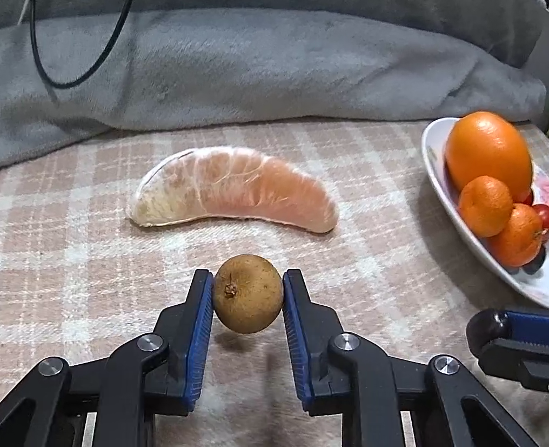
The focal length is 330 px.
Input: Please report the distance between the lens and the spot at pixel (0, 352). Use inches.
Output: From the viewpoint of this photo, the spot at pixel (0, 352) is 3.9 in away.
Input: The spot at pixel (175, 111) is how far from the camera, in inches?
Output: In this image, the depth of the spot at pixel (175, 111) is roughly 7.9 in.
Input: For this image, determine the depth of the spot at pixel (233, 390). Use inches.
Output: Seen from the camera, the spot at pixel (233, 390) lies at a depth of 4.8 in.
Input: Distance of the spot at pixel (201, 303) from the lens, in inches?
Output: Relative to the camera, the spot at pixel (201, 303) sits at a depth of 4.0 in.
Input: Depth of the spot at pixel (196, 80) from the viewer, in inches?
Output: The z-distance from the camera to the spot at pixel (196, 80) is 7.4 in.
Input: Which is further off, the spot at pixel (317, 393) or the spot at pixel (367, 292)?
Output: Of the spot at pixel (317, 393) and the spot at pixel (367, 292), the one farther from the camera is the spot at pixel (367, 292).
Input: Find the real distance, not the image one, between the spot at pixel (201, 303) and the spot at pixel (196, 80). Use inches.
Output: The direct distance between the spot at pixel (201, 303) and the spot at pixel (196, 80) works out to 5.7 in.
